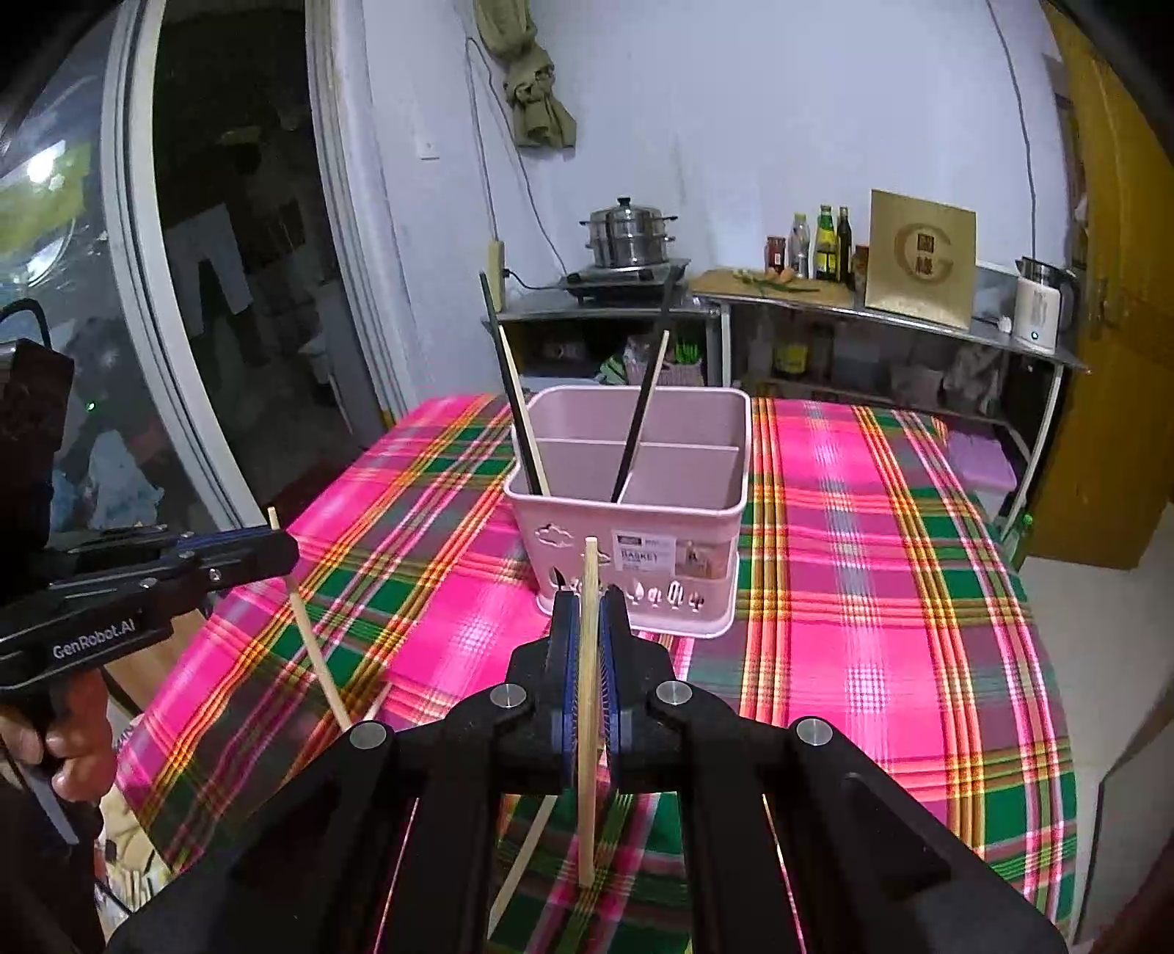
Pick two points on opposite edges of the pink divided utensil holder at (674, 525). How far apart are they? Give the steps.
Actual size: about 13.5 cm
Opposite edges: (511, 503), (742, 514)
Size in the image = sqrt((742 - 511)^2 + (514 - 503)^2) = 231 px
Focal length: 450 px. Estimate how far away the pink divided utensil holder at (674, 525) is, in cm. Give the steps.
Depth = focal length * actual size / size in the image = 450 * 13.5 / 231 = 26.3 cm
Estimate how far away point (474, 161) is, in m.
1.101
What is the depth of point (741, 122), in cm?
103.0
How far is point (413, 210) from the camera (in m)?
0.992
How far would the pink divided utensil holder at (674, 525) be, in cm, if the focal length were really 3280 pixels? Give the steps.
Depth = focal length * actual size / size in the image = 3280 * 13.5 / 231 = 191.7 cm
